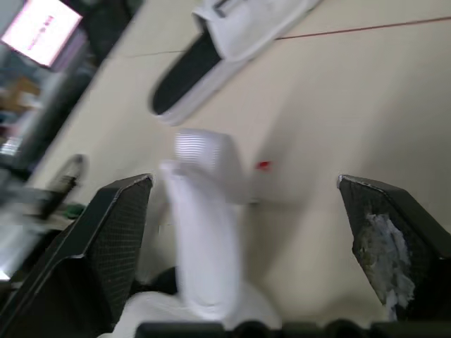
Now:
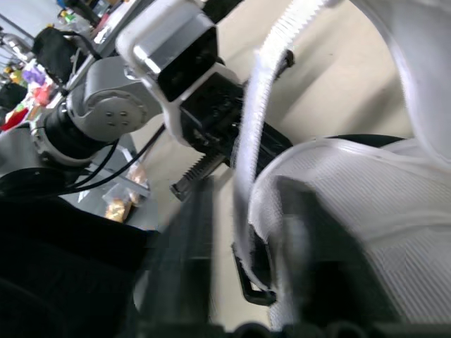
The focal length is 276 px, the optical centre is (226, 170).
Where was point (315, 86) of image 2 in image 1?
[170, 214]
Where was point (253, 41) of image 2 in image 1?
[128, 169]
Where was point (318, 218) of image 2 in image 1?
on the gripper
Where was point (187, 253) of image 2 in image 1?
on the gripper
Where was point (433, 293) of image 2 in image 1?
out of view
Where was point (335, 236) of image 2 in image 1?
on the gripper
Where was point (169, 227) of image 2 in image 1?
on the gripper
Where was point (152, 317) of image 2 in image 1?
on the gripper
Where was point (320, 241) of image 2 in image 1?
on the gripper
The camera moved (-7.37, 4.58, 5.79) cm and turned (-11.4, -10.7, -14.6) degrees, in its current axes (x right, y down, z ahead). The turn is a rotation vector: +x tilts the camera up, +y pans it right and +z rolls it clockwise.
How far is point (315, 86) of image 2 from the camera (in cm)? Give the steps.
Same point in image 1: (170, 214)
Lens distortion: small
Without the rotation = (170, 214) rotated by (11.4, 10.7, 14.6) degrees = (220, 150)
Parallax in x = 220 − 315 = -95 px
Pixels from centre = 220 − 226 = -6 px
Depth = (focal length × move right − pixels from centre × move ahead) ÷ parallax = (276 × (-7.37) − (-6) × 5.79) ÷ (-95) = (-2034.12 − (-34.74)) ÷ (-95) = -1999.38 ÷ (-95) = 21.0 cm
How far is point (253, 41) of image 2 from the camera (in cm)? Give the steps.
Same point in image 1: (128, 169)
Lens distortion: small
Without the rotation = (128, 169) rotated by (11.4, 10.7, 14.6) degrees = (191, 97)
Parallax in x = 191 − 253 = -62 px
Pixels from centre = 191 − 226 = -35 px
Depth = (focal length × move right − pixels from centre × move ahead) ÷ parallax = (276 × (-7.37) − (-35) × 5.79) ÷ (-62) = (-2034.12 − (-202.65)) ÷ (-62) = -1831.47 ÷ (-62) = 29.5 cm
